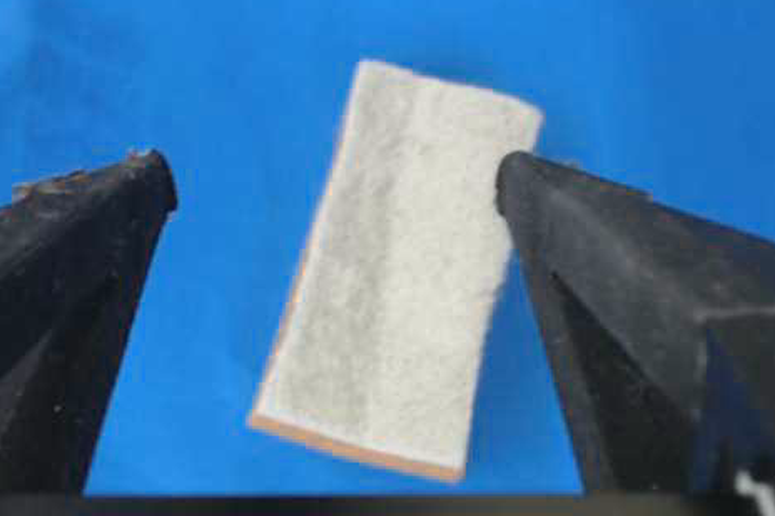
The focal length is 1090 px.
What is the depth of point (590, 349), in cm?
13.1
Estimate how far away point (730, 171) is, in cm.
34.0
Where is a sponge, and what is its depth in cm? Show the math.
Position in the image: (401, 268)
Edge pixels: (352, 460), (452, 82)
Size in pixels = sqrt((452 - 352)^2 + (460 - 82)^2) = 391 px
True size ≈ 11.1 cm
Depth = focal length * true size / size in pixels = 1090 * 11.1 / 391 = 30.9 cm
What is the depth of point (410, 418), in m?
0.284
